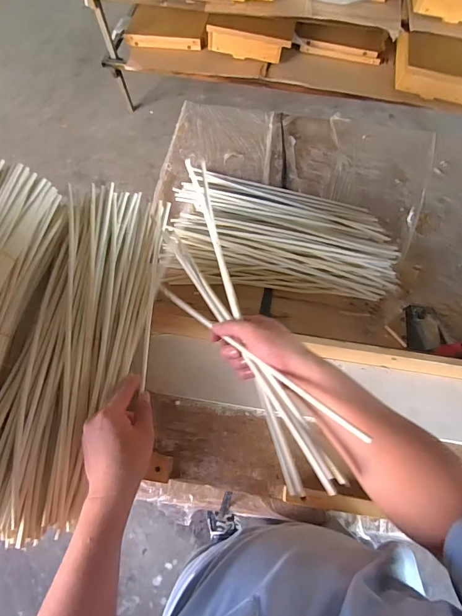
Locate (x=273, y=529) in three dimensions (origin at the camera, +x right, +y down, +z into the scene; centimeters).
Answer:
(5.1, 26.6, 43.4)

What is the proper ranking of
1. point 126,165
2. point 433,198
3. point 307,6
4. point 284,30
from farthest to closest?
point 126,165, point 284,30, point 307,6, point 433,198

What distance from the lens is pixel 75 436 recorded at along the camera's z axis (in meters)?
0.471

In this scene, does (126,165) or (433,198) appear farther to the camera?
(126,165)

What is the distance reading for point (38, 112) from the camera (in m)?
2.111

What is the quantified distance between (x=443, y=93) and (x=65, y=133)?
1984mm

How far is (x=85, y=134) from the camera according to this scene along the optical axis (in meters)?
2.102

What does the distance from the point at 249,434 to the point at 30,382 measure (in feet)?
1.035

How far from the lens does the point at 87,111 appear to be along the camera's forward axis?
6.952 feet

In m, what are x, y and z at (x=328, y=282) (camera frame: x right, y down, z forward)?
(0.199, -0.051, 0.739)

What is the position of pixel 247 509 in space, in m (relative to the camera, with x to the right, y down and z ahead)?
(0.028, 0.340, 0.611)

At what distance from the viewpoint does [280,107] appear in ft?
6.950

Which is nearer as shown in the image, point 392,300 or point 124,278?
point 124,278

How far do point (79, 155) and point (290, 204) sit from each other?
1672mm

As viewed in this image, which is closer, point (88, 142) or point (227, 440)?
point (227, 440)

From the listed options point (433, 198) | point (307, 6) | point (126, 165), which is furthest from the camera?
point (126, 165)

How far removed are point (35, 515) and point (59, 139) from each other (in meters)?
2.182

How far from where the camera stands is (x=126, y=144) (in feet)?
6.281

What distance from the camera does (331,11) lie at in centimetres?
139.9

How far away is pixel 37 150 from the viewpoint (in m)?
2.042

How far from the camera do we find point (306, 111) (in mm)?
2090

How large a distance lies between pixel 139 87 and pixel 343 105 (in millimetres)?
1235

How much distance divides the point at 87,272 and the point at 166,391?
21.8cm
